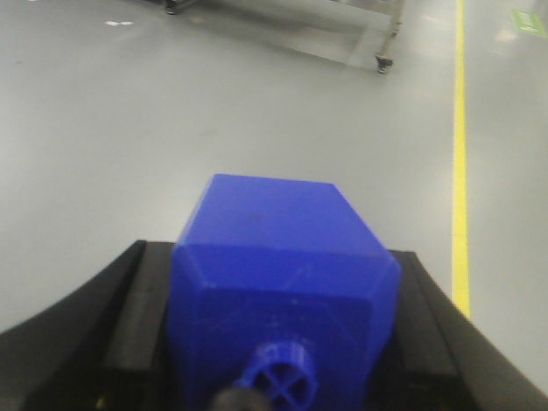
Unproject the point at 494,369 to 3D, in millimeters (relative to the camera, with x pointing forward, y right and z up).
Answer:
(80, 39, -29)

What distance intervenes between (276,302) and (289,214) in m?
0.03

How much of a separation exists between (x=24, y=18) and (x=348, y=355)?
2.89m

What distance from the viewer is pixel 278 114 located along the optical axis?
2.04 meters

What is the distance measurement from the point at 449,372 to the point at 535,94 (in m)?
3.05

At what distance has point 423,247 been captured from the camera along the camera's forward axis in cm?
155.3

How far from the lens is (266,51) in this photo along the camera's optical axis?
8.283 feet

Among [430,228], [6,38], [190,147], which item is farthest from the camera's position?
[6,38]

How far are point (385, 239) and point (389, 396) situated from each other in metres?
1.51

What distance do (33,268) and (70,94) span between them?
963 millimetres

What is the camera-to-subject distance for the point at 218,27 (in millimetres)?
2671

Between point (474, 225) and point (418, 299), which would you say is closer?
point (418, 299)

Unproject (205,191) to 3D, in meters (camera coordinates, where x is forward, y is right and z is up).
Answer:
(0.121, -0.019, 0.004)

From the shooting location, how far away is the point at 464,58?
9.471 ft

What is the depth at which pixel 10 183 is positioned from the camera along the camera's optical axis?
4.813 ft

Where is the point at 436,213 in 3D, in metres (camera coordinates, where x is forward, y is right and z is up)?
(1.693, 0.625, -0.031)

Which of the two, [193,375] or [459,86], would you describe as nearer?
[193,375]

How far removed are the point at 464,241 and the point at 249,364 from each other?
65.88 inches

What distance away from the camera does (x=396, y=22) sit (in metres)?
2.37

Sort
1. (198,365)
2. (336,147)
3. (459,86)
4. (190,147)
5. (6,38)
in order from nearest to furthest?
(198,365) → (190,147) → (336,147) → (6,38) → (459,86)

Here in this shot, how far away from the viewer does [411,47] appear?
9.485 ft

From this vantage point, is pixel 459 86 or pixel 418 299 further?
pixel 459 86

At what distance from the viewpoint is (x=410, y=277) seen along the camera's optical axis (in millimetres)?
108
